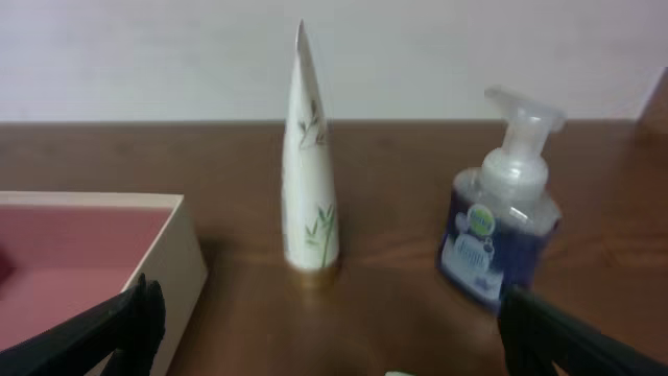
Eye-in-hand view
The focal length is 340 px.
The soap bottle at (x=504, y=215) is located 184mm from the end effector's fingertips.
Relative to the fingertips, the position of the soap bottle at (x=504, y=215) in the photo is higher.
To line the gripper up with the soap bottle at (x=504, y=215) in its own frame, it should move 119mm to the right and 44mm down.
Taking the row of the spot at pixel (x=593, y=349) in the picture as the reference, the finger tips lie above it.
